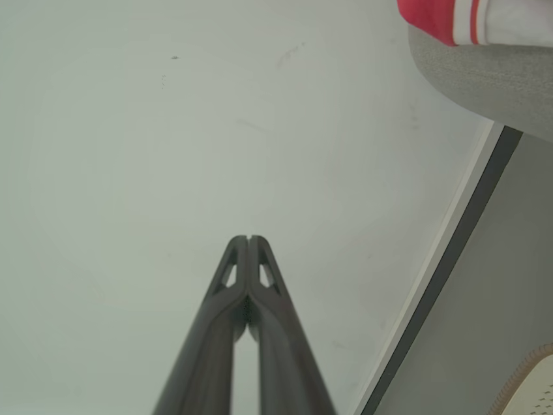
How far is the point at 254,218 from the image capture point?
0.592 m

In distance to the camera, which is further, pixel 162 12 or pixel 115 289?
pixel 115 289

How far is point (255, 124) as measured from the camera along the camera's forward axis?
51.6 cm

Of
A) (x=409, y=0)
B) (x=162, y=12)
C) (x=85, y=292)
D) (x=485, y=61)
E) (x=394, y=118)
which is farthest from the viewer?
(x=85, y=292)

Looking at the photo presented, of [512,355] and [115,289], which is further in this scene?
[115,289]

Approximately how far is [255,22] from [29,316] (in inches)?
29.85

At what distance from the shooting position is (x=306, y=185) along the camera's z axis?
573mm

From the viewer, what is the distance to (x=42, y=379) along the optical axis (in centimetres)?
74.8

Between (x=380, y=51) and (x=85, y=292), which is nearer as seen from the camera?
(x=380, y=51)

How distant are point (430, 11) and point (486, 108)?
13.7cm

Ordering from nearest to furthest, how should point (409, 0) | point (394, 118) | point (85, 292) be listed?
1. point (409, 0)
2. point (394, 118)
3. point (85, 292)

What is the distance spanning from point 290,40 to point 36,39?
36.5 centimetres

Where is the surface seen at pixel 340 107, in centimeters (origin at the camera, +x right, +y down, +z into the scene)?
(9.8, -15.6, 51.8)

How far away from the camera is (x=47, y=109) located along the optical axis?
1.550 feet

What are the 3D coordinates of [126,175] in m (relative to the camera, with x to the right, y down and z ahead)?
(-0.262, -0.056, 0.532)

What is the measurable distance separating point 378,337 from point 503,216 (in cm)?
37.9

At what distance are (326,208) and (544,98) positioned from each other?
0.403 metres

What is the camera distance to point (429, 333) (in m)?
0.763

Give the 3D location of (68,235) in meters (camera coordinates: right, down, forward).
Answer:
(-0.401, 0.054, 0.573)

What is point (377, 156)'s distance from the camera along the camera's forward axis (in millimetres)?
561

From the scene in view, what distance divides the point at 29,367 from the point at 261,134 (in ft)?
2.712

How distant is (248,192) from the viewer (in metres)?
0.567

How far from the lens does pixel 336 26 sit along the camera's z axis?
1.532 feet
